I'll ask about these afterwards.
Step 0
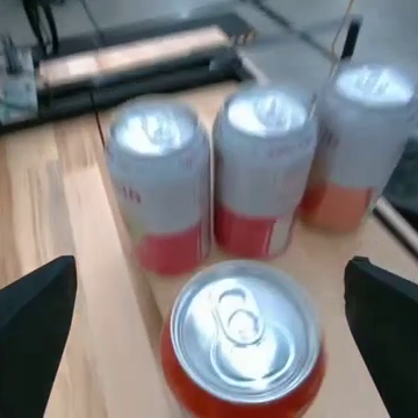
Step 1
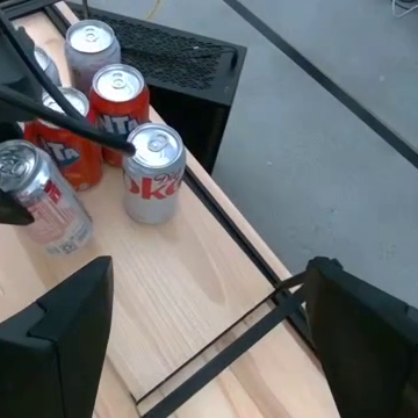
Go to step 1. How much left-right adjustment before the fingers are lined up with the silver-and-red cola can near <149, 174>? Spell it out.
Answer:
four centimetres to the left
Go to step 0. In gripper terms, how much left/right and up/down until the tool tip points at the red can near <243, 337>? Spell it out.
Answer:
two centimetres to the right / five centimetres down
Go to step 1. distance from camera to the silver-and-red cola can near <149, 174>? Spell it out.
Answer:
thirty-seven centimetres
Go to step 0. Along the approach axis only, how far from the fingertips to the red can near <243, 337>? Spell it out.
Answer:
four centimetres
